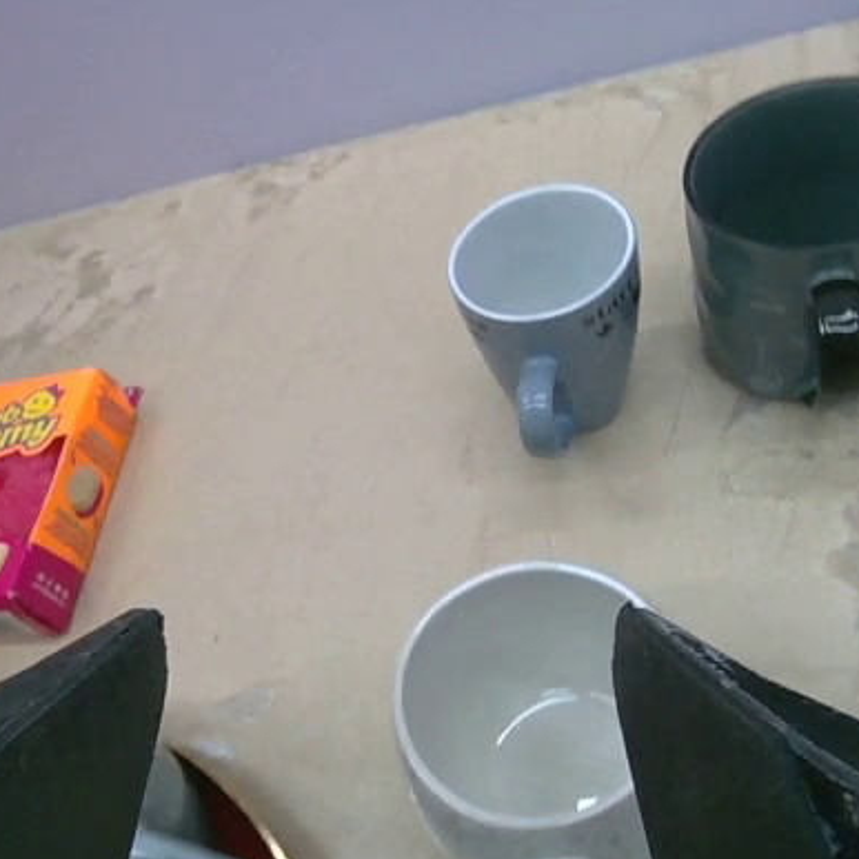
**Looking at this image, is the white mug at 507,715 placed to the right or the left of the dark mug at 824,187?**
Left.

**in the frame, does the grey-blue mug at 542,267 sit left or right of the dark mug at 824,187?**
Left.

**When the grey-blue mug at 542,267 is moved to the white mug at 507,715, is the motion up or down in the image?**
Down.

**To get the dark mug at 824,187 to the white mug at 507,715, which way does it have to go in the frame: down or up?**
Down.

